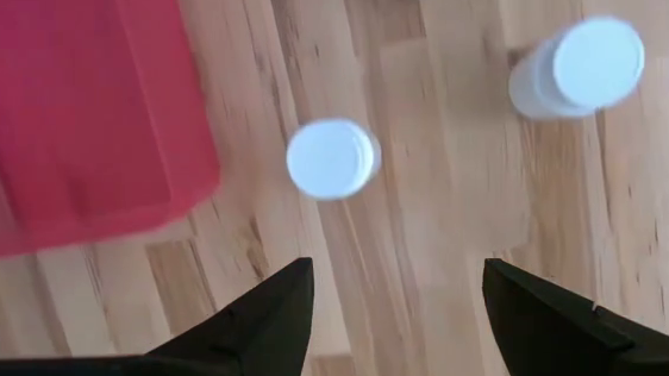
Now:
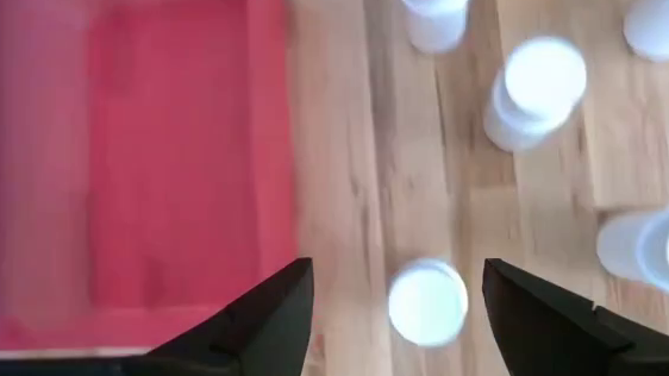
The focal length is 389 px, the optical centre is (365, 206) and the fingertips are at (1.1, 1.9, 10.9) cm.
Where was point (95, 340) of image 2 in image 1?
[34, 248]
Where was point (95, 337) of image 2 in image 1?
[33, 246]
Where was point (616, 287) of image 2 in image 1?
[530, 129]
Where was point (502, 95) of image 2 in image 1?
out of view
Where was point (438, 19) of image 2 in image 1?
out of view
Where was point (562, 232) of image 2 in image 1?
[474, 80]
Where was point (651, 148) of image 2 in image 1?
out of view
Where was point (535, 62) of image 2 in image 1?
out of view
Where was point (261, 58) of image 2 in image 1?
out of view
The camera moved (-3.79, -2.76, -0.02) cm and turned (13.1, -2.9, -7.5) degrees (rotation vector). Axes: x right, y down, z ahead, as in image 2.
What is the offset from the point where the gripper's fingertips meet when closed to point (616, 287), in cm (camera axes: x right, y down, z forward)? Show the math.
Same point in image 1: (530, 129)
Lens distortion: small
Without the rotation = (530, 129) rotated by (-13.1, 2.9, 7.5) degrees = (554, 242)
Parallax in x = 554 - 616 = -62 px
Pixels from centre = 554 - 365 = 189 px
Depth = (focal length * move right - pixels from centre * move ahead) / parallax = (389 * (-3.79) - 189 * (-0.02)) / (-62) = (-1474.31 - (-3.78)) / (-62) = -1470.53 / (-62) = 23.7 cm
Right of the camera ≈ 15.5 cm
Down from the camera ≈ 5.0 cm
From the fingertips = (right, down, depth) - fingertips = (15.5, 5.0, 23.7) - (1.1, 1.9, 10.9) = (14.4, 3.1, 12.8) cm
Between the fingers? no
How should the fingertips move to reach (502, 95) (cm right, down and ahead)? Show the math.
Same point in image 1: out of view, so can't triangulate
Estimated depth ≈ 18.7 cm
Right of the camera = (x - centre x) * depth / focal length = (502 - 365) * 18.7 / 389 = 6.6 cm
Down from the camera = (y - centre y) * depth / focal length = (95 - 206) * 18.7 / 389 = -5.3 cm
From the fingertips = (right, down, depth) - fingertips = (6.6, -5.3, 18.7) - (1.1, 1.9, 10.9) = (5.5, -7.2, 7.8) cm
Between the fingers? no
